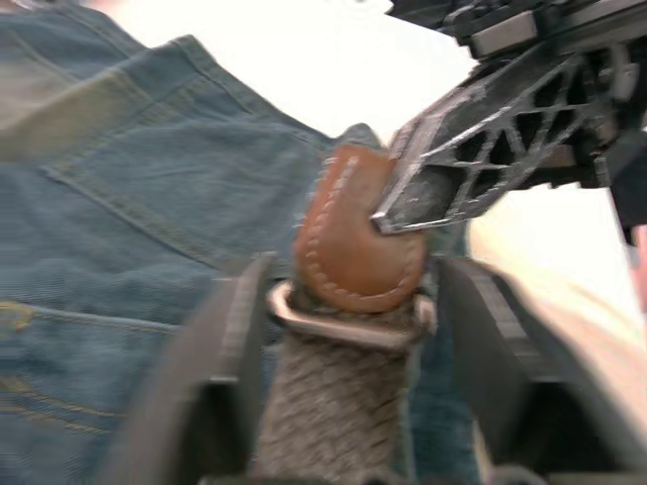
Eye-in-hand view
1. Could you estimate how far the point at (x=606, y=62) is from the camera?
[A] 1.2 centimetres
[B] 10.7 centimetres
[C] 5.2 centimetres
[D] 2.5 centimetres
B
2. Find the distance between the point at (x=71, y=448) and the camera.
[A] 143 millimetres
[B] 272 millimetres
A
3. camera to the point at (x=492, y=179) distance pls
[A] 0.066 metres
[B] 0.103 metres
B
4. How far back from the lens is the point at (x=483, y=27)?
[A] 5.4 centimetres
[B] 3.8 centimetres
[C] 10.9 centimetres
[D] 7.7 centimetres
C
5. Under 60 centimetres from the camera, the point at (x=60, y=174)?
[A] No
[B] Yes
B
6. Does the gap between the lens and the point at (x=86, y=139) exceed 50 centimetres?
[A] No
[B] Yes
A
